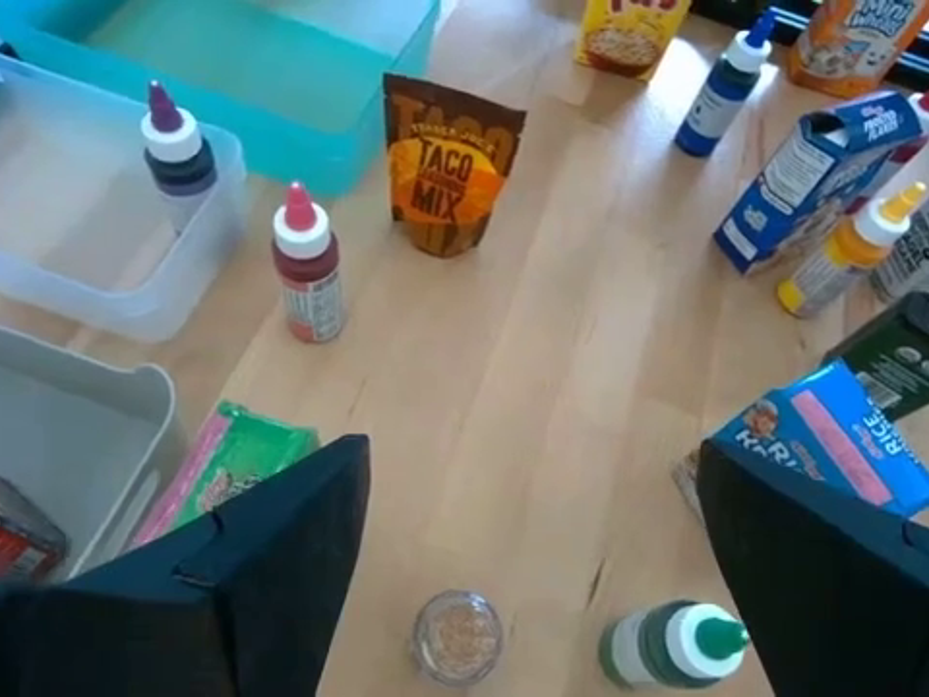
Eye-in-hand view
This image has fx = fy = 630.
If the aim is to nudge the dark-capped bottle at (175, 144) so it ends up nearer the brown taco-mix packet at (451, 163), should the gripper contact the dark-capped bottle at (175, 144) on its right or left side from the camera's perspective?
left
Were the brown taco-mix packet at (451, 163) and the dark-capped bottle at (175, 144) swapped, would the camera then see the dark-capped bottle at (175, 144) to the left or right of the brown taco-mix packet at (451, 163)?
right
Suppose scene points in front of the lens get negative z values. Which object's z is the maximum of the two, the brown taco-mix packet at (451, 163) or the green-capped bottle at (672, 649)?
the green-capped bottle
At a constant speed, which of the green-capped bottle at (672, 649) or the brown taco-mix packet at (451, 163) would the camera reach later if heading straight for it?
the brown taco-mix packet
